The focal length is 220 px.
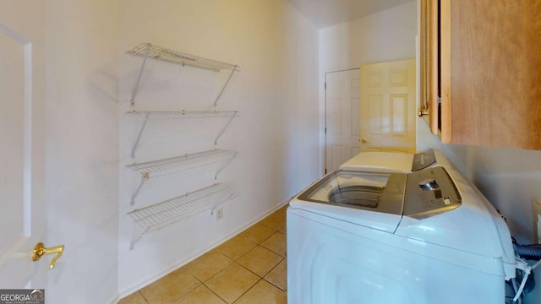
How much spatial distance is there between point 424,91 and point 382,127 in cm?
256

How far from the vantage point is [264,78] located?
2828 millimetres

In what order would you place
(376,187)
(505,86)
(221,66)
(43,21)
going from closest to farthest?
(505,86)
(43,21)
(376,187)
(221,66)

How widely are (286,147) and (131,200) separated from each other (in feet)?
7.10

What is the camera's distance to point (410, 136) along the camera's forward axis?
3215 mm

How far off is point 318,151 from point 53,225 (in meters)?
3.68

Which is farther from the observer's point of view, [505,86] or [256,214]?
[256,214]

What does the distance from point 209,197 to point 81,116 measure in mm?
1191

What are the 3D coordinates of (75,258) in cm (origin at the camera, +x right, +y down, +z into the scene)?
(-108, 59, 125)

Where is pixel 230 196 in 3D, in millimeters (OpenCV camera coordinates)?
(-424, 468, 2365)

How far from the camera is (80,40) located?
1.23 m

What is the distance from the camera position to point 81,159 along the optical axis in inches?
49.7

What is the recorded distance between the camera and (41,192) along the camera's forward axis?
721 mm

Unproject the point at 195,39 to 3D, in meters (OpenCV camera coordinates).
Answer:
(-0.65, -0.99, 1.96)

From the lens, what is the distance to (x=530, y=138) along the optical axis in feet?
1.53

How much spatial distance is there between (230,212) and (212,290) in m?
0.84

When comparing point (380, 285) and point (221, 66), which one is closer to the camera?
point (380, 285)

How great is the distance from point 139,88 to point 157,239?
116 centimetres

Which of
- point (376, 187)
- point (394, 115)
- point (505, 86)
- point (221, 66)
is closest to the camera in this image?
point (505, 86)

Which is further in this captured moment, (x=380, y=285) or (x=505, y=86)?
(x=380, y=285)

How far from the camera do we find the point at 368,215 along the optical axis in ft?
2.78

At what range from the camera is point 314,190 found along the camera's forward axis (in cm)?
121

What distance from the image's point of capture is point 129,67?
5.07ft
